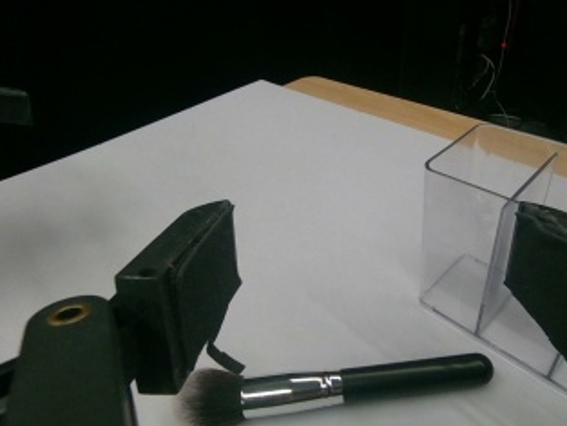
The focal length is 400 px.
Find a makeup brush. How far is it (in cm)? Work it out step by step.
Position in the image: (223, 397)
Opposite edges: (181, 403), (478, 385)
Apparent size = √((478 - 181)² + (403 - 385)²) = 298 px
Real size ≈ 15.6 cm
Depth = focal length · real size / apparent size = 400 · 15.6 / 298 = 20.9 cm
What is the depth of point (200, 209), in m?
0.092
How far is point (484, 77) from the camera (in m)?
1.797
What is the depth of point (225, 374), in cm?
21.0
